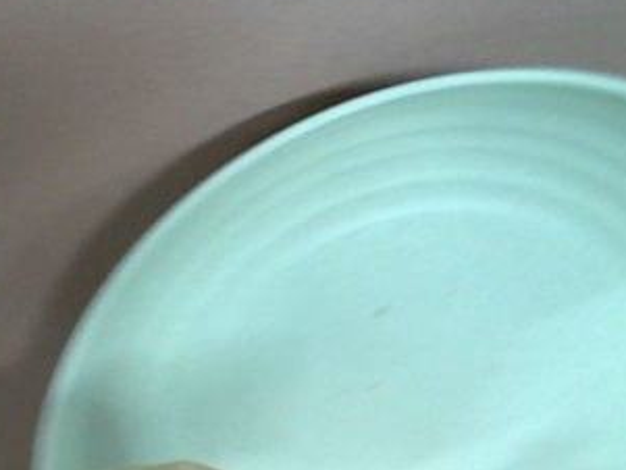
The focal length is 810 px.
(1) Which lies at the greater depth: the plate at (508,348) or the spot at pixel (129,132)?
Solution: That would be the plate at (508,348).
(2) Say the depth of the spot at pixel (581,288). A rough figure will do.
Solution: Approximately 24 cm.
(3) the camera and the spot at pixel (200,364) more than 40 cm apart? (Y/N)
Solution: N
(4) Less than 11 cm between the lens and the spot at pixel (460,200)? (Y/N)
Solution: N
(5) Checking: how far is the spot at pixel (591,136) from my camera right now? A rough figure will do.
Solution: Around 21 cm.
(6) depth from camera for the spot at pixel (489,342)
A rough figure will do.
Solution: Depth: 24 cm.
